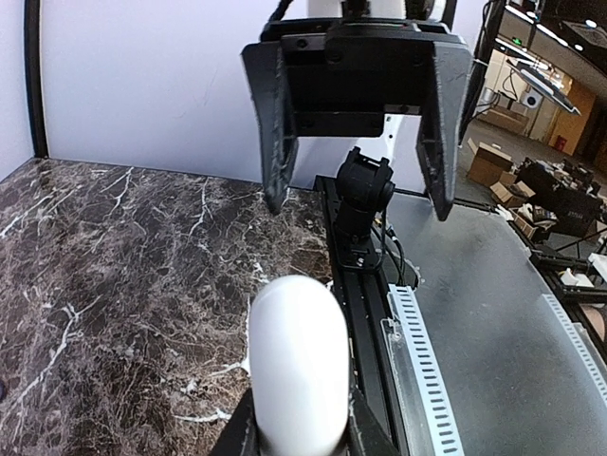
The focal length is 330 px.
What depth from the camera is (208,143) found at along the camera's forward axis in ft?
2.261

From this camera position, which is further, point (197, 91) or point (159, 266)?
point (197, 91)

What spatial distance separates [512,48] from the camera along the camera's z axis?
390.4 centimetres

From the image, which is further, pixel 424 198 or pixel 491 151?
pixel 491 151

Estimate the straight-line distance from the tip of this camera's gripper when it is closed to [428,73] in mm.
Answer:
154

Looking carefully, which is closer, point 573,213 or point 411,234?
point 411,234

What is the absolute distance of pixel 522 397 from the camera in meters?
0.329

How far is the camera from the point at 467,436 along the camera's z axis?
28.4cm

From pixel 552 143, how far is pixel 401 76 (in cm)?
641.7

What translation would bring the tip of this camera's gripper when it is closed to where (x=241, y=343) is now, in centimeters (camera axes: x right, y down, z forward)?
(-6.5, 7.7, 26.2)

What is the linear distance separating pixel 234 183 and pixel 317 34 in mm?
520

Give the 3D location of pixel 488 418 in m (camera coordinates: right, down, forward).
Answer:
(0.237, 0.232, 0.303)

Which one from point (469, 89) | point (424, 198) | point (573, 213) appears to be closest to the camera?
point (469, 89)

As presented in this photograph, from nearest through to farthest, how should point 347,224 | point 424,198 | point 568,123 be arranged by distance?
point 347,224 → point 424,198 → point 568,123

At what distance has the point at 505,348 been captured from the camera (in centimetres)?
40.2

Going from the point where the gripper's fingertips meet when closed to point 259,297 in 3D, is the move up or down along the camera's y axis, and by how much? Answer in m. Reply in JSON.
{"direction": "up", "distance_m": 0.037}

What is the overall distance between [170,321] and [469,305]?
17.62 inches

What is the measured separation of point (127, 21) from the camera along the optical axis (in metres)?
0.525

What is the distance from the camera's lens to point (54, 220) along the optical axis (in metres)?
0.447

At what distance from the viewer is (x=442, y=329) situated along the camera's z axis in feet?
1.373

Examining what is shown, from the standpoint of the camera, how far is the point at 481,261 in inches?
22.87

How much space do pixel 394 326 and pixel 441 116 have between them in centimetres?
34.4

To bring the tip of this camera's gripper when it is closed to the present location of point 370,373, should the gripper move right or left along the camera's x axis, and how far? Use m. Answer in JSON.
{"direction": "right", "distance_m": 0.085}

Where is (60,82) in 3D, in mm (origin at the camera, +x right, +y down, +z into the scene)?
(-567, -353, 584)

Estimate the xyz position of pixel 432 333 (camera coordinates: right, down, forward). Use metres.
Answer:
(0.191, 0.145, 0.410)

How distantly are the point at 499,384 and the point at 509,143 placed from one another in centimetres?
482.5

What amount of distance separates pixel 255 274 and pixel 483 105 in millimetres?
611
